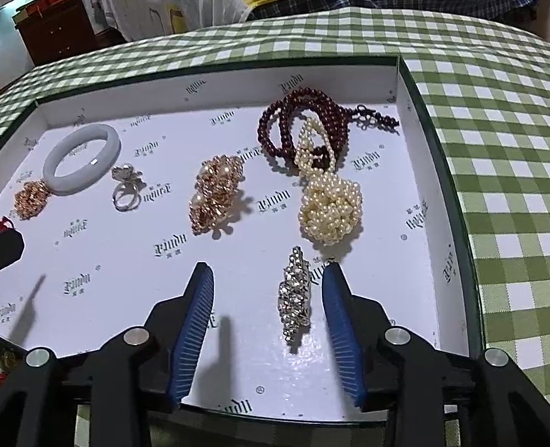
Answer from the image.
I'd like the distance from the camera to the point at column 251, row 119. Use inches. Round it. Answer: Roughly 9 in from the viewpoint.
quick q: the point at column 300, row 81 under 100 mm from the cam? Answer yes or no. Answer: no
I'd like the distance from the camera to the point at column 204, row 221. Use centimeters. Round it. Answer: Around 17 cm.
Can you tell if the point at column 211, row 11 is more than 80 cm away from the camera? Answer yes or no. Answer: no
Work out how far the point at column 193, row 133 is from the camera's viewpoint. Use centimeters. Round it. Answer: It's 23 cm away.
